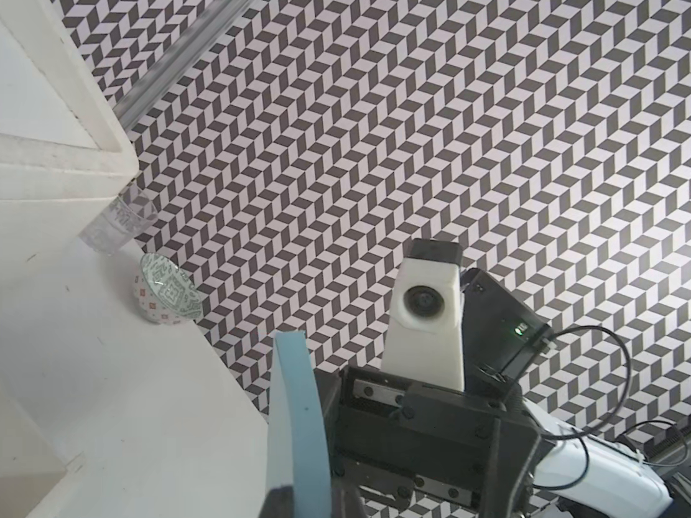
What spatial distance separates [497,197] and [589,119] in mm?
175

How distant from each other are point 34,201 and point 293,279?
23.92 inches

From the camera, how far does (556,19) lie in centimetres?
70.4

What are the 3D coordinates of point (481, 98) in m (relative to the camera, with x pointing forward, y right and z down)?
(0.725, 0.219, -0.249)

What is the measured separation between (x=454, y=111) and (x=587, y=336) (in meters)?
0.414

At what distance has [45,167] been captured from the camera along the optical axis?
171 mm

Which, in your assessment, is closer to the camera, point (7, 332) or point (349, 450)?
point (349, 450)

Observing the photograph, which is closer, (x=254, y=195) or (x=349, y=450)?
(x=349, y=450)

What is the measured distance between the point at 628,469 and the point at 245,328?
1.946 ft

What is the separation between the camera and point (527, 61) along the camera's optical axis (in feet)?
2.341

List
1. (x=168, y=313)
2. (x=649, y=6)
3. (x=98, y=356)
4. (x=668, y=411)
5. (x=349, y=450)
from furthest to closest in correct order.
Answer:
(x=668, y=411) > (x=649, y=6) > (x=168, y=313) > (x=98, y=356) > (x=349, y=450)

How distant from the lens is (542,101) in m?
0.718

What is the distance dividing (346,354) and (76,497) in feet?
1.644

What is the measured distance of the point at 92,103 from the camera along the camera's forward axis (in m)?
0.253

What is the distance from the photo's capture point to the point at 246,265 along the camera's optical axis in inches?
31.06

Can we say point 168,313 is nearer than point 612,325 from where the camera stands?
Yes

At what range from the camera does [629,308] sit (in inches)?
29.27

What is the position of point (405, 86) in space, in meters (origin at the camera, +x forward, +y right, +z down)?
(0.731, 0.099, -0.275)

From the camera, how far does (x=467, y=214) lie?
0.746 m

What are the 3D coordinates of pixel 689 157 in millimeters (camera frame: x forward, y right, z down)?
(713, 522, -149)

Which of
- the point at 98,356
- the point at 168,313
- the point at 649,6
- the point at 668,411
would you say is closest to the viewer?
the point at 98,356

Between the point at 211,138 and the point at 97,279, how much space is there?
0.334m

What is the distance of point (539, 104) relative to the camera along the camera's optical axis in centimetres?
71.9
